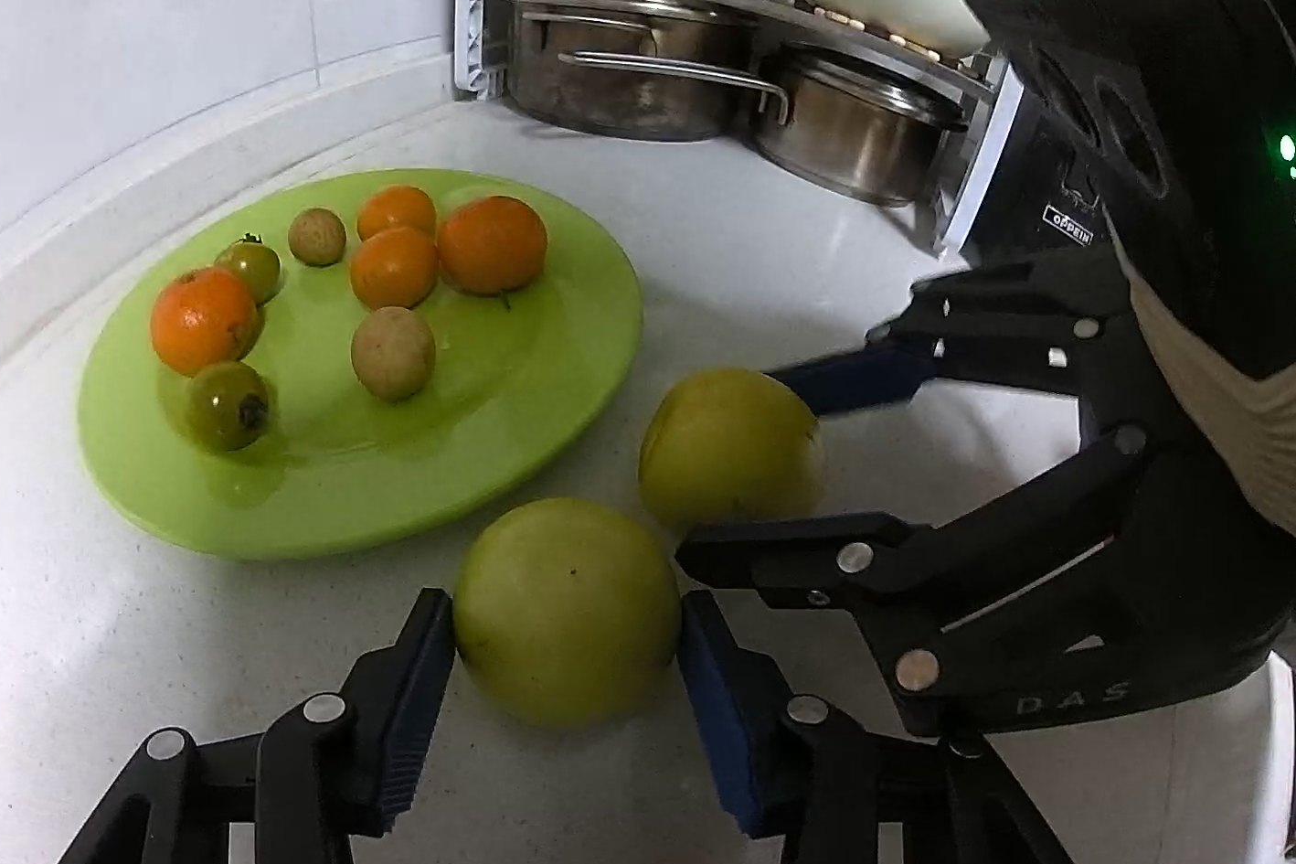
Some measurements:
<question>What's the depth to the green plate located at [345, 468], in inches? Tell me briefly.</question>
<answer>From where the picture was taken, the green plate located at [345, 468] is about 5.9in away.</answer>
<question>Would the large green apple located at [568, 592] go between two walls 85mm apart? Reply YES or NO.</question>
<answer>YES</answer>
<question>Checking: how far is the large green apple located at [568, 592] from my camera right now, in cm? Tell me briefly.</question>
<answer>The large green apple located at [568, 592] sits 9.8cm from the camera.</answer>
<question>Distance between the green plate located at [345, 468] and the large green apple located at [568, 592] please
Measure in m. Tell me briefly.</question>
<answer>The green plate located at [345, 468] and the large green apple located at [568, 592] are 0.084m apart.</answer>
